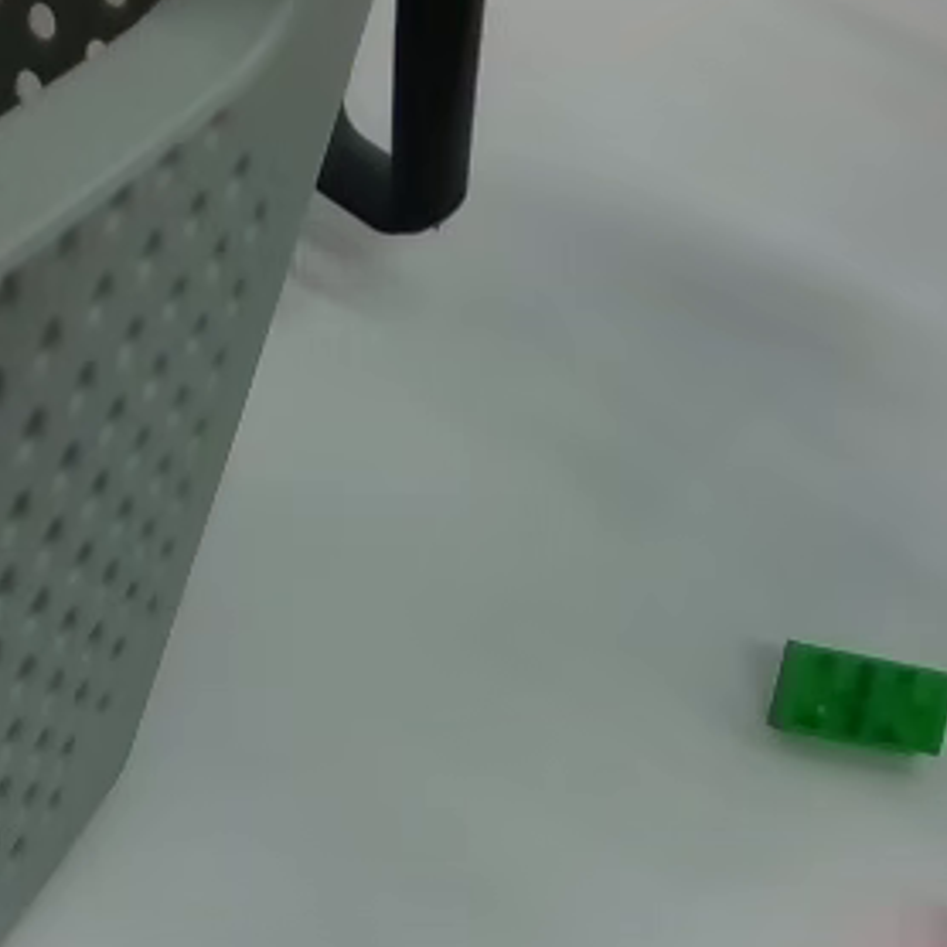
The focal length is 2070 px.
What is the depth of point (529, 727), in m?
0.367
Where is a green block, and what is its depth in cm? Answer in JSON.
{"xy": [853, 700], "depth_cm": 38.5}
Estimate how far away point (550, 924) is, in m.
0.337
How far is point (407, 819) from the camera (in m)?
0.344
